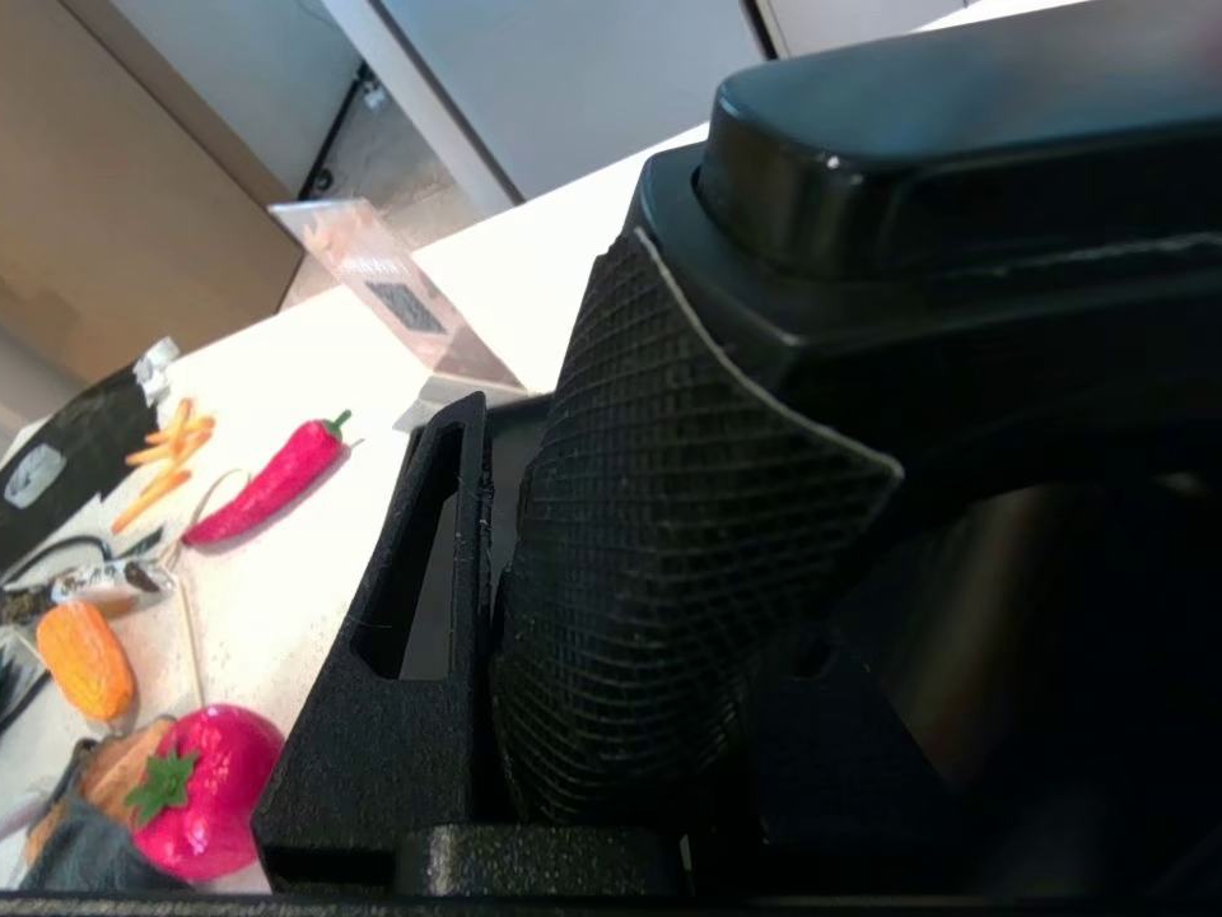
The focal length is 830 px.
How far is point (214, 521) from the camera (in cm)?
60.4
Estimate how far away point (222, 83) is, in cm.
312.9
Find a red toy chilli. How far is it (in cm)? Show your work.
Location: (309, 450)
Edges: (211, 543), (350, 414)
Span in pixels = √((350 − 211)² + (543 − 414)²) = 190 px
Actual span ≈ 14.3 cm
Depth = focal length × actual span / span in pixels = 830 × 14.3 / 190 = 62.5 cm
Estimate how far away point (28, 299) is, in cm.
221.5
